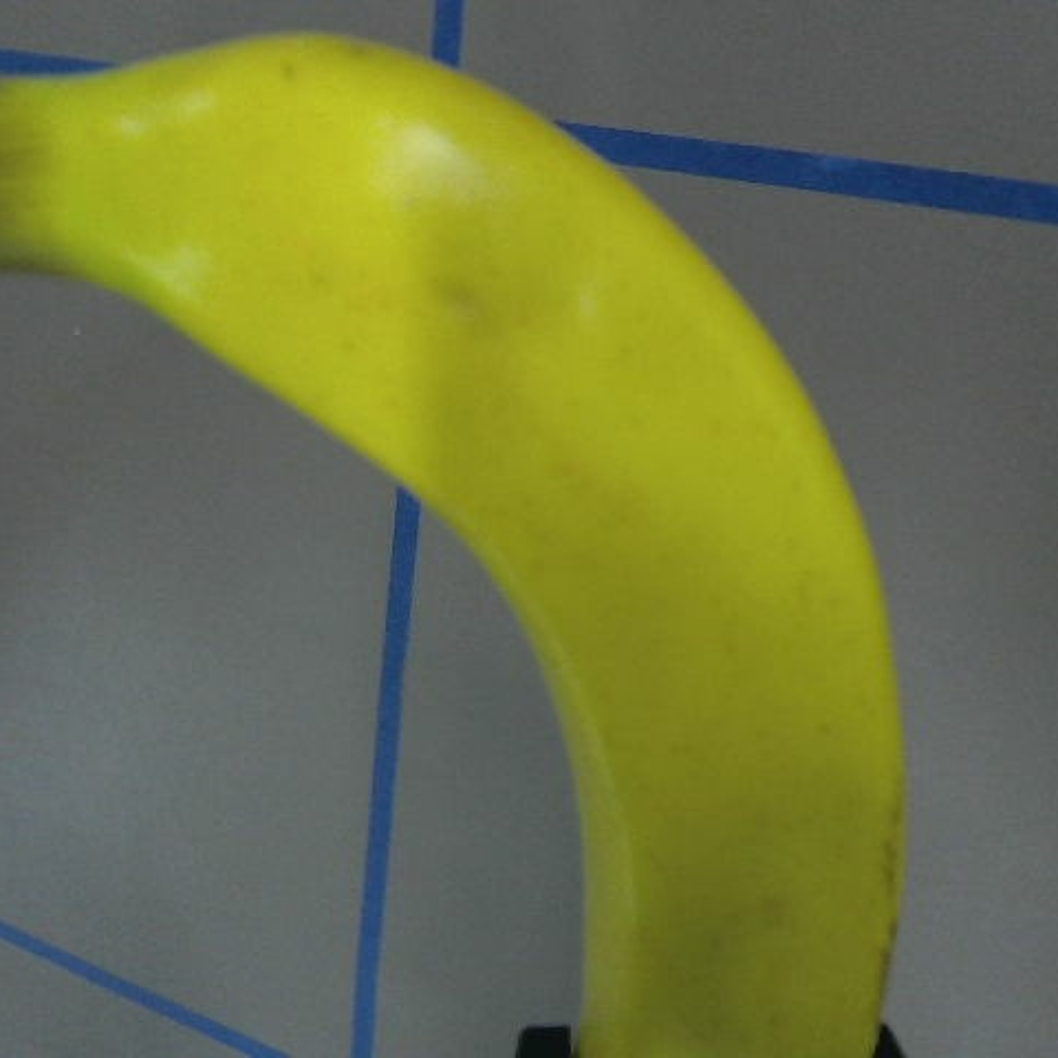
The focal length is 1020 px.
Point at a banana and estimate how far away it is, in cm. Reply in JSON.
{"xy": [397, 247], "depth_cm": 8.3}
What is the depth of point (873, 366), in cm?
29.7
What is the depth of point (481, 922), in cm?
39.6
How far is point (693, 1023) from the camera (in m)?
0.102
